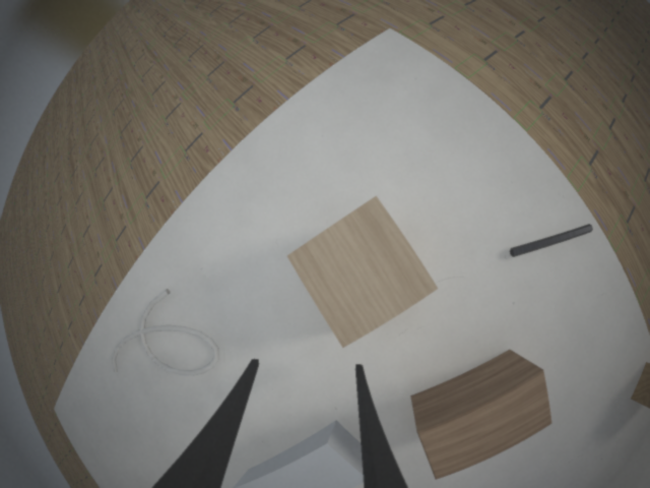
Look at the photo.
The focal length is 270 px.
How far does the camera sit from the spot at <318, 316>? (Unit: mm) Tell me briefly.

Close to 153 millimetres.

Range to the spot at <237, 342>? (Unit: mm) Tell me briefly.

163 millimetres, roughly.

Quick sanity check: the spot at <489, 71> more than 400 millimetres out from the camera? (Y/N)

Y

